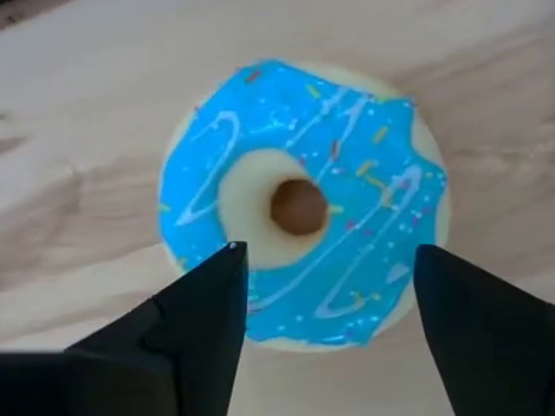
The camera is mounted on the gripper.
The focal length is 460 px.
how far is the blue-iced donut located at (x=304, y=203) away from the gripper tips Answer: roughly 2.8 cm
